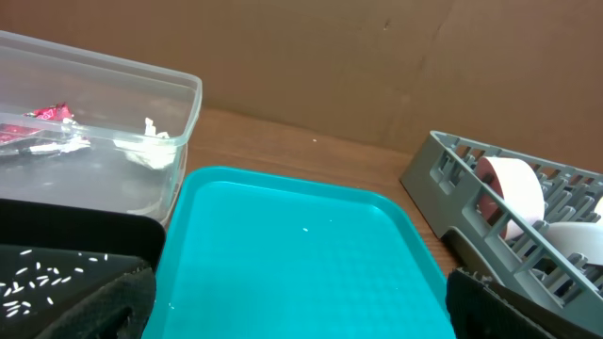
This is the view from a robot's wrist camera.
In the actual world, the teal tray @ <293, 254> is how far from the spot at <151, 264>? Answer: 0.138 meters
Which is nearer to the camera, would you say: the spot at <202, 122> or the teal tray @ <293, 254>? Answer: the teal tray @ <293, 254>
the depth at the spot at <98, 263>? Answer: 0.253 meters
Compute the depth of the spot at <64, 274> in camera coordinates. Answer: 0.237 meters
Please report the distance between the lens and the spot at <151, 264>. Answer: 0.261 meters
Work out how far the spot at <301, 196> is from the camera's viewpoint. Answer: 0.423 meters
